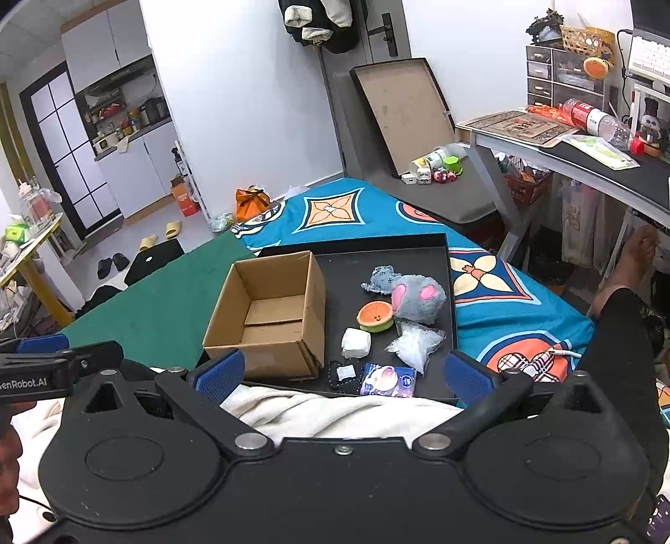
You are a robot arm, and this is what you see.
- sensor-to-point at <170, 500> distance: 35mm
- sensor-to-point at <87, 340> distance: 624mm
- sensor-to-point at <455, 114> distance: 1021mm
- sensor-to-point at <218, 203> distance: 1719mm
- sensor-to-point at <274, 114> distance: 1593mm
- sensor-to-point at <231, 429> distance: 58mm
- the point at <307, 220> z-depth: 818mm
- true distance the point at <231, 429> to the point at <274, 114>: 1851mm
